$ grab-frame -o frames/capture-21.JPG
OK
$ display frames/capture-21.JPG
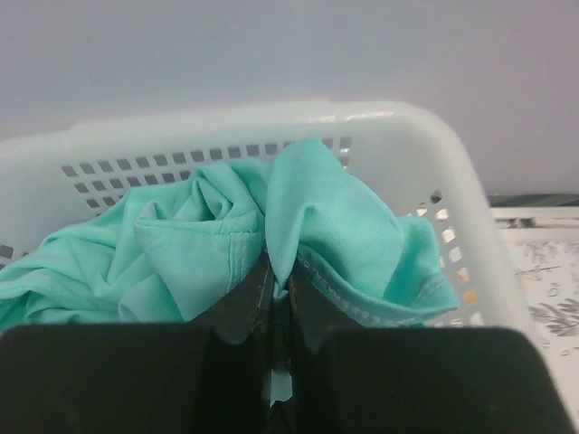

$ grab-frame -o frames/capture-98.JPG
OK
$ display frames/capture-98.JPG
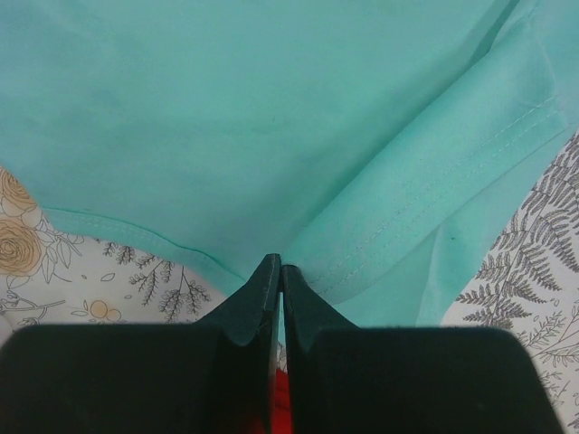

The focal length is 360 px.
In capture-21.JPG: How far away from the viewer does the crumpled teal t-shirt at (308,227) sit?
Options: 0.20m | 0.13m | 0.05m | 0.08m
0.13m

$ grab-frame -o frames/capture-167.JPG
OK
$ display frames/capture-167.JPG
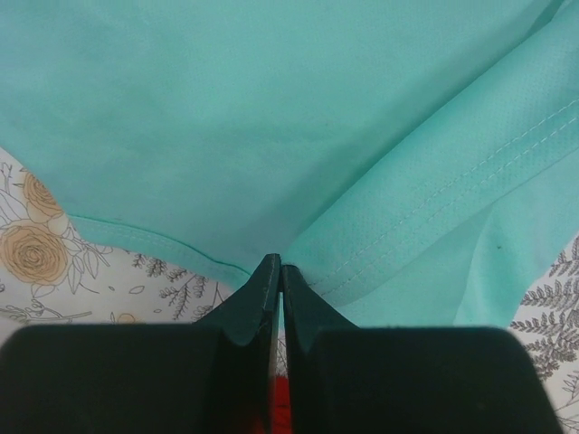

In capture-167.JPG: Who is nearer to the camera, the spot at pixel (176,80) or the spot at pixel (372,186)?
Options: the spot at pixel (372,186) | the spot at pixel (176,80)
the spot at pixel (372,186)

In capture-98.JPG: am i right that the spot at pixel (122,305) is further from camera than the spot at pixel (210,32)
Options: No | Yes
Yes

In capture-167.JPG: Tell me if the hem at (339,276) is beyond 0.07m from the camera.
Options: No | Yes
Yes

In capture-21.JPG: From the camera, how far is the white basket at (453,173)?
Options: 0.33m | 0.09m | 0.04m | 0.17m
0.17m

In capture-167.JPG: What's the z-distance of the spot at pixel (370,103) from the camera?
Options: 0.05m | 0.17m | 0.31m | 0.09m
0.17m

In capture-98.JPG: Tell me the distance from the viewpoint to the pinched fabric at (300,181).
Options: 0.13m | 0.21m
0.21m

